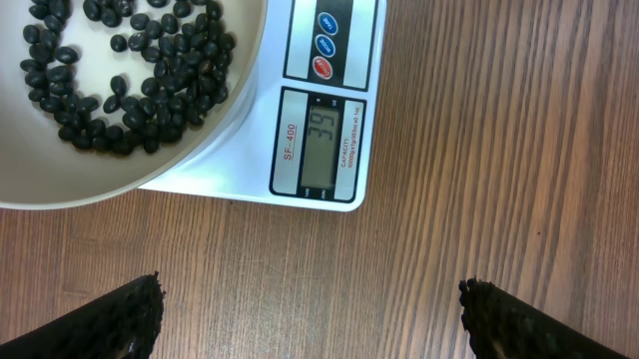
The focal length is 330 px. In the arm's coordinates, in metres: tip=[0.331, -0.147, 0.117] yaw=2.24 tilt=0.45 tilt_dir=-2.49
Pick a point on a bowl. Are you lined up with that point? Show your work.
Bowl: pixel (56, 176)
Spot straight below the gripper: (316, 229)
Gap right in the picture ≈ -0.123 m
Gap up in the picture ≈ 0.033 m
Picture right, in the arm's axes = (cos(yaw), sin(yaw)) = (cos(2.24), sin(2.24)) = (-0.620, 0.784)
Picture up, in the arm's axes = (-sin(yaw), cos(yaw)) = (-0.784, -0.620)
Move = gap right × picture right + gap up × picture up = -0.123 × (-0.620, 0.784) + 0.033 × (-0.784, -0.620) = (0.050, -0.117) m
New position = tip + move = (0.331, -0.147) + (0.050, -0.117) = (0.381, -0.264) m
Distance to move = √(0.050² + (-0.117)²) = 0.127 m
Lined up (within 0.02 m)? 0.127 ≥ 0.02, so no
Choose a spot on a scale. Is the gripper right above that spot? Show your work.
Scale: pixel (285, 158)
Spot straight below the gripper: (316, 229)
Gap right in the picture ≈ -0.020 m
Gap up in the picture ≈ 0.047 m
Picture right, in the arm's axes = (cos(yaw), sin(yaw)) = (cos(2.24), sin(2.24)) = (-0.620, 0.784)
Picture up, in the arm's axes = (-sin(yaw), cos(yaw)) = (-0.784, -0.620)
Move = gap right × picture right + gap up × picture up = -0.020 × (-0.620, 0.784) + 0.047 × (-0.784, -0.620) = (-0.024, -0.045) m
New position = tip + move = (0.331, -0.147) + (-0.024, -0.045) = (0.307, -0.192) m
Distance to move = √((-0.024)² + (-0.045)²) = 0.051 m
Lined up (within 0.02 m)? 0.051 ≥ 0.02, so no
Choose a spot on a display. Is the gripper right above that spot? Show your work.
Display: pixel (322, 133)
Spot straight below the gripper: (316, 229)
Gap right in the picture ≈ 0.003 m
Gap up in the picture ≈ 0.062 m
Picture right, in the arm's axes = (cos(yaw), sin(yaw)) = (cos(2.24), sin(2.24)) = (-0.620, 0.784)
Picture up, in the arm's axes = (-sin(yaw), cos(yaw)) = (-0.784, -0.620)
Move = gap right × picture right + gap up × picture up = 0.003 × (-0.620, 0.784) + 0.062 × (-0.784, -0.620) = (-0.050, -0.036) m
New position = tip + move = (0.331, -0.147) + (-0.050, -0.036) = (0.281, -0.183) m
Distance to move = √((-0.050)² + (-0.036)²) = 0.062 m
Lined up (within 0.02 m)? 0.062 ≥ 0.02, so no
